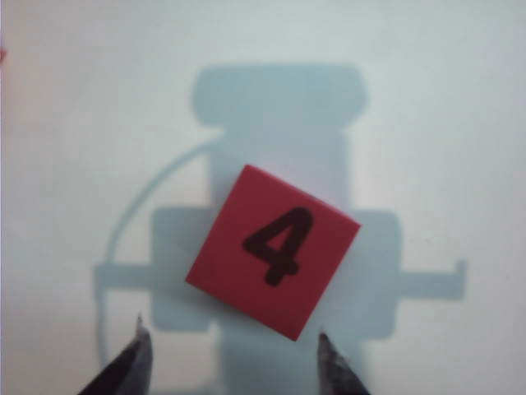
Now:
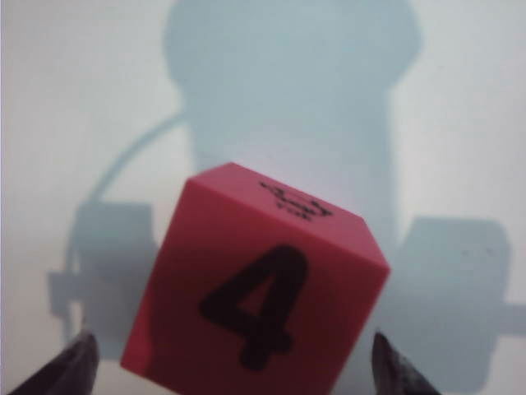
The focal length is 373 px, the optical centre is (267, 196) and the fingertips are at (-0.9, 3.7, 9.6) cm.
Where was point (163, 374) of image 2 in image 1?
[215, 286]
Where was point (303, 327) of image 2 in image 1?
[306, 259]
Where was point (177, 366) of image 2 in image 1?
[224, 282]
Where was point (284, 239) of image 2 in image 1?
[300, 204]
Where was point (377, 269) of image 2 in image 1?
[353, 225]
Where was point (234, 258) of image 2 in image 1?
[268, 214]
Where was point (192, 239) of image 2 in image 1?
[243, 202]
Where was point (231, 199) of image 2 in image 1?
[270, 178]
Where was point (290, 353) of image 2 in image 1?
[296, 275]
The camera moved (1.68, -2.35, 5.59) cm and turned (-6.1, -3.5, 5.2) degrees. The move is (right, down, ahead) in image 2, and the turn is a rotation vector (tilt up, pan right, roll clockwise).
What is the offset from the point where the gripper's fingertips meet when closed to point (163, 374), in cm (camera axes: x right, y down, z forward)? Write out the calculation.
Same point in image 1: (215, 286)
Lens distortion: small
Without the rotation = (215, 286) rotated by (6.1, 3.5, -5.2) degrees = (245, 248)
Parallax in y = 248 − 374 = -126 px
Pixels from centre = 248 − 196 = 52 px
Depth = (focal length × move down − pixels from centre × move ahead) / parallax = (373 × (-2.35) − 52 × 5.59) / (-126) = (-876.55 − 290.68) / (-126) = -1167.23 / (-126) = 9.3 cm
Right of the camera = (x − centre x) × depth / focal length = (163 − 267) × 9.3 / 373 = -2.6 cm
Down from the camera = (y − centre y) × depth / focal length = (374 − 196) × 9.3 / 373 = 4.4 cm
From the fingertips = (right, down, depth) − fingertips = (-2.6, 4.4, 9.3) − (-0.9, 3.7, 9.6) = (-1.7, 0.7, -0.3) cm
Between the fingers? yes
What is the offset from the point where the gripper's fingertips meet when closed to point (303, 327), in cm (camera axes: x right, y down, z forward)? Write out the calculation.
Same point in image 1: (306, 259)
Lens distortion: small
Without the rotation = (306, 259) rotated by (6.1, 3.5, -5.2) degrees = (332, 214)
Parallax in y = 214 − 327 = -113 px
Pixels from centre = 214 − 196 = 18 px
Depth = (focal length × move down − pixels from centre × move ahead) / parallax = (373 × (-2.35) − 18 × 5.59) / (-113) = (-876.55 − 100.62) / (-113) = -977.17 / (-113) = 8.6 cm
Right of the camera = (x − centre x) × depth / focal length = (303 − 267) × 8.6 / 373 = 0.8 cm
Down from the camera = (y − centre y) × depth / focal length = (327 − 196) × 8.6 / 373 = 3.0 cm
From the fingertips = (right, down, depth) − fingertips = (0.8, 3.0, 8.6) − (-0.9, 3.7, 9.6) = (1.7, -0.7, -1.0) cm
Between the fingers? maybe
